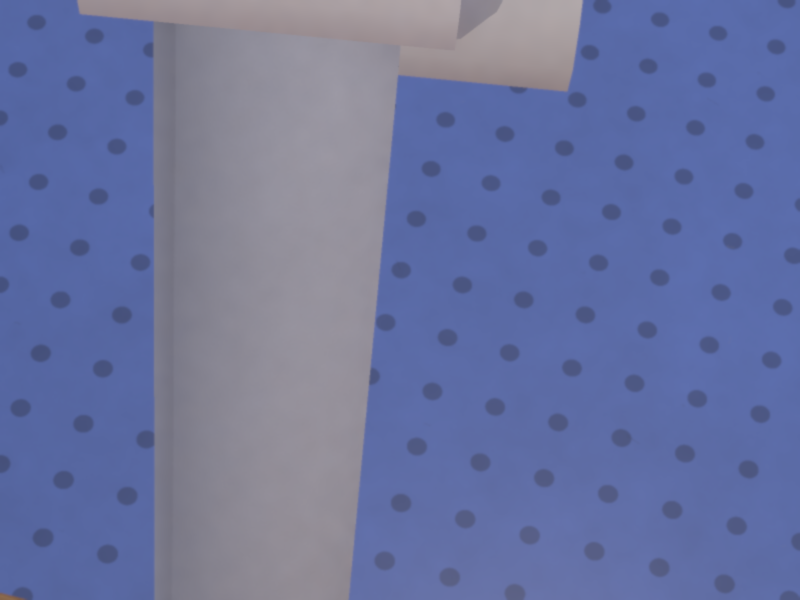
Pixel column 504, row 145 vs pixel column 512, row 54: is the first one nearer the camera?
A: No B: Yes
A
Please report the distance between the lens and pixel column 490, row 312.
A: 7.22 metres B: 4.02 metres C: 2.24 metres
C
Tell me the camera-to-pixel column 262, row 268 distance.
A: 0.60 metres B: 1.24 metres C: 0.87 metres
A
